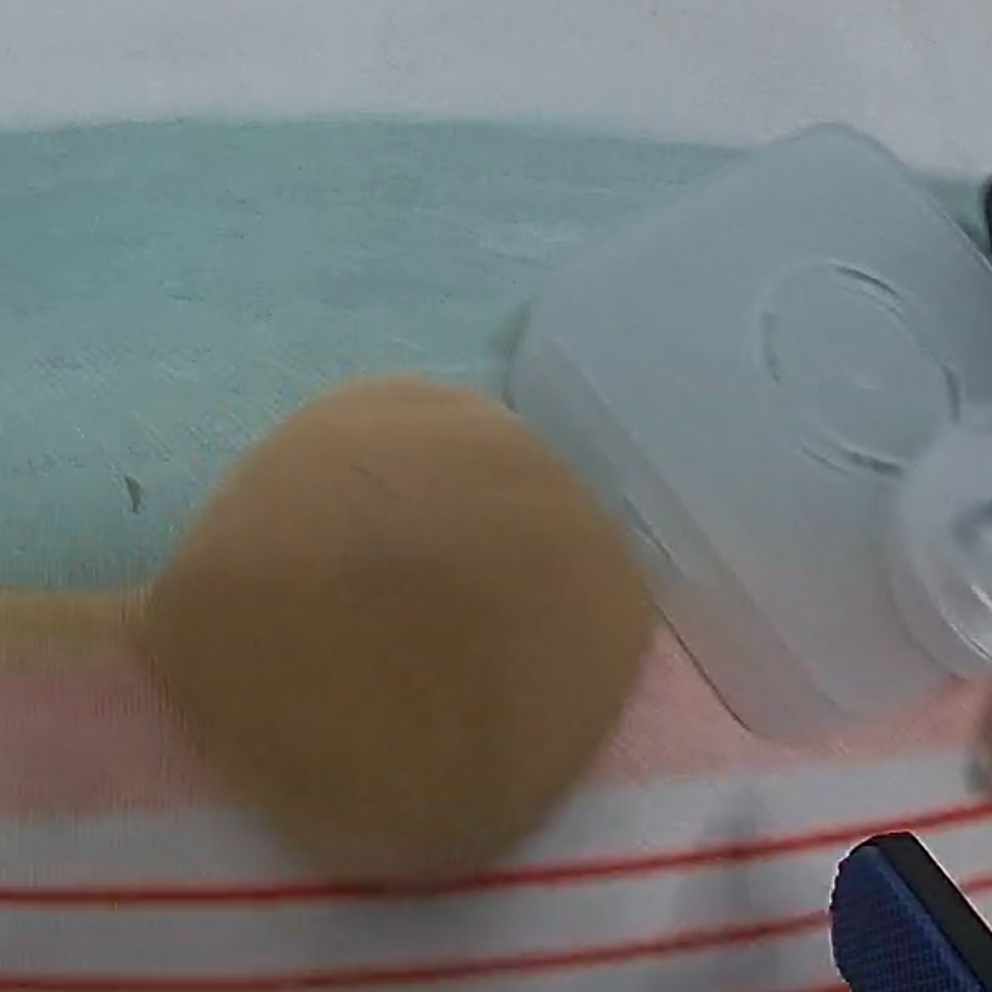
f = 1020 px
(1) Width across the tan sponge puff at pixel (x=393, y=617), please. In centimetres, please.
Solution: 6.3 centimetres
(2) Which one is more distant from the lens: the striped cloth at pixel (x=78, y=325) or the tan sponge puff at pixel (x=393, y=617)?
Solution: The striped cloth
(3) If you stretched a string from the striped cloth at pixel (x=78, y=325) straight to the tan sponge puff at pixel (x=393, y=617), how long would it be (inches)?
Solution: 2.8 inches
